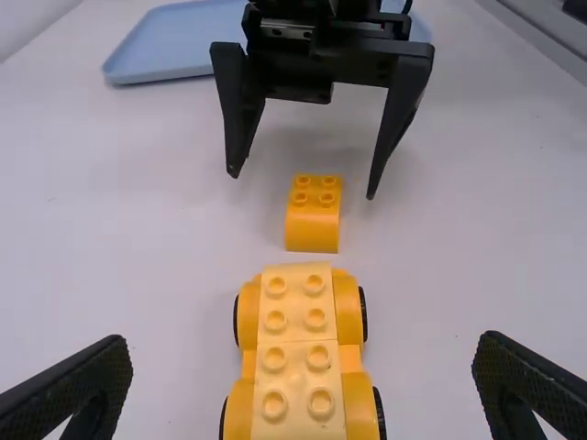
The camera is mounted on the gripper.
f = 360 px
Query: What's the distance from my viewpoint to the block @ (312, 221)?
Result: 8.3 inches
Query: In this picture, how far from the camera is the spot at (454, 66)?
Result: 14.8 inches
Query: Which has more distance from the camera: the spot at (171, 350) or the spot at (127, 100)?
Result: the spot at (127, 100)
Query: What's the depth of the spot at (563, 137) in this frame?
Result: 11.0 inches
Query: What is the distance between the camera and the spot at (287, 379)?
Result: 5.1 inches
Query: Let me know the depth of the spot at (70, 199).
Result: 10.8 inches
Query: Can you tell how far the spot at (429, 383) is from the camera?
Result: 6.4 inches
